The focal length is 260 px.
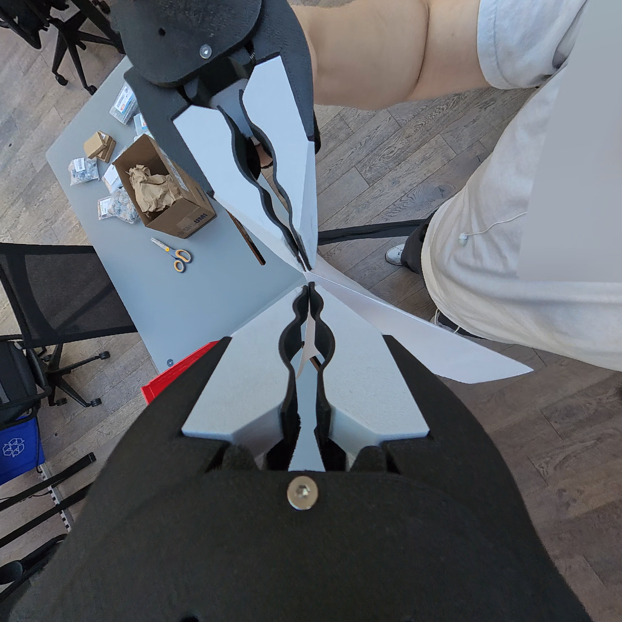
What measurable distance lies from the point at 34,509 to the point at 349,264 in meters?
3.454

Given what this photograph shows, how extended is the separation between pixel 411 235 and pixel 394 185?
33.21 inches

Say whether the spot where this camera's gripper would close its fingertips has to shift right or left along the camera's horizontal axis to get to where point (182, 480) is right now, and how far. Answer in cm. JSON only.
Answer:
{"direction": "left", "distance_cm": 2.7}

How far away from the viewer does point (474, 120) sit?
139.3 cm

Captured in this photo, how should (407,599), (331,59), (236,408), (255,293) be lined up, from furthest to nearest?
1. (255,293)
2. (331,59)
3. (236,408)
4. (407,599)

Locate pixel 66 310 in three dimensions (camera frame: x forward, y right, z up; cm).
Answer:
(101.3, -95.0, 0.2)

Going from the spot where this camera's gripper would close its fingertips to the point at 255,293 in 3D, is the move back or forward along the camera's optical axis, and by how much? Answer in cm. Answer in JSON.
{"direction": "forward", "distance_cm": 75.1}

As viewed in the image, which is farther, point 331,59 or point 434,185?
point 434,185

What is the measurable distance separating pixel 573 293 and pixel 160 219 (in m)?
0.951

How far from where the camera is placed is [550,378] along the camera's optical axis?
131.1 centimetres

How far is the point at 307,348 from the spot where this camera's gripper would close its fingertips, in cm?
7.9

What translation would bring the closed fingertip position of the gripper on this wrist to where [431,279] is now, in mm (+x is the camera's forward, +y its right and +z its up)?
(423, 267, 55)

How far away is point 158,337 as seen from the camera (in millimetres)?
1015

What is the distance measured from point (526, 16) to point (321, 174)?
151.7 centimetres

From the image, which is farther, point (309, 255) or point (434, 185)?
point (434, 185)

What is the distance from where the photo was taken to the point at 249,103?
0.130 m

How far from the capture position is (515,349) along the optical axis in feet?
4.441

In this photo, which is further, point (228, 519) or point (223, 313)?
point (223, 313)

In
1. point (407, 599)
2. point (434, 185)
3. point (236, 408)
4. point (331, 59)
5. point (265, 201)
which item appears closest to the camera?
point (407, 599)

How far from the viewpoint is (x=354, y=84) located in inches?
10.53

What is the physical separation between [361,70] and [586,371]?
67.84 inches

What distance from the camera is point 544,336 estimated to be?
13.69 inches

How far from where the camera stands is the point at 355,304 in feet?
0.556

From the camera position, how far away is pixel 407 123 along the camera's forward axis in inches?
58.37

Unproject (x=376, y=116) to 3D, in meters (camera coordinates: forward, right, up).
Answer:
(1.527, 0.384, 1.140)

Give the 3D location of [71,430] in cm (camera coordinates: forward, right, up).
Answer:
(219.2, -201.2, -100.0)

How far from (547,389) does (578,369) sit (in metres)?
0.167
